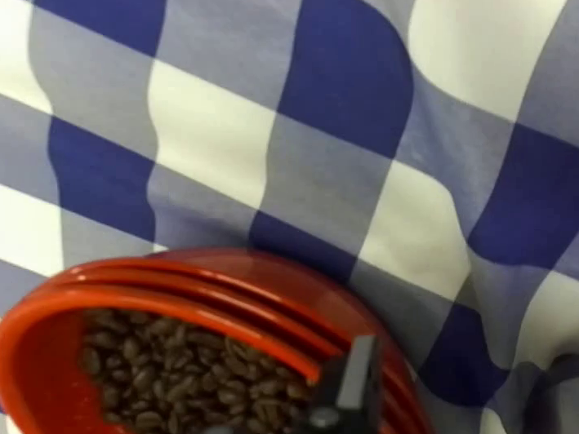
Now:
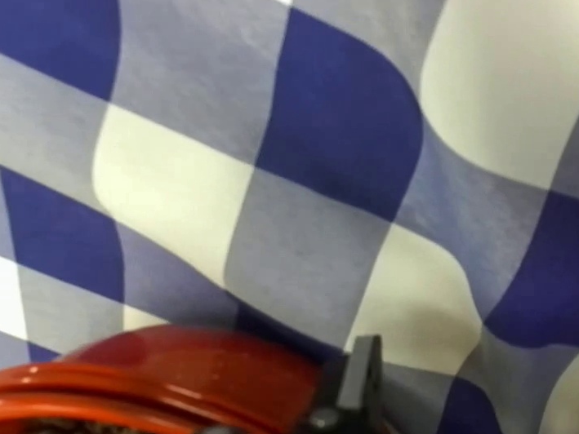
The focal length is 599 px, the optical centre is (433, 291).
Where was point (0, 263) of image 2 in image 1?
[44, 207]
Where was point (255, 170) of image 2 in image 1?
[277, 116]
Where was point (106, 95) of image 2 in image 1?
[153, 53]
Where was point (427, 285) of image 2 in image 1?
[421, 212]
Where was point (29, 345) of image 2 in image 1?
hidden
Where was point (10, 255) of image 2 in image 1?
[54, 200]
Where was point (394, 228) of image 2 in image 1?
[394, 164]
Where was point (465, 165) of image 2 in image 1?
[446, 98]
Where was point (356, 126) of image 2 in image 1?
[359, 74]
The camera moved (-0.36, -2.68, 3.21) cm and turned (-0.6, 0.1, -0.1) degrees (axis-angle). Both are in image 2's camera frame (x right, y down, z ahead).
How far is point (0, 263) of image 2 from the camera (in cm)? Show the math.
Match in image 1: (44, 207)
Lens distortion: small
With the camera's turn undone = (44, 207) rotated by (0.6, -0.1, 0.1) degrees = (42, 200)
Parallax in y = 200 - 263 = -63 px
Pixels from centre = 200 - 291 = -91 px
Depth = (focal length * move down - pixels from centre * move ahead) / parallax = (599 * (-2.68) - (-91) * 3.21) / (-63) = (-1605.32 - (-292.11)) / (-63) = -1313.21 / (-63) = 20.8 cm
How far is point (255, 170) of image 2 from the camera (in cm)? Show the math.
Match in image 1: (277, 116)
Lens distortion: small
With the camera's turn undone = (277, 116) rotated by (0.6, -0.1, 0.1) degrees = (276, 109)
Parallax in y = 109 - 170 = -61 px
Pixels from centre = 109 - 291 = -182 px
Depth = (focal length * move down - pixels from centre * move ahead) / parallax = (599 * (-2.68) - (-182) * 3.21) / (-61) = (-1605.32 - (-584.22)) / (-61) = -1021.1 / (-61) = 16.7 cm
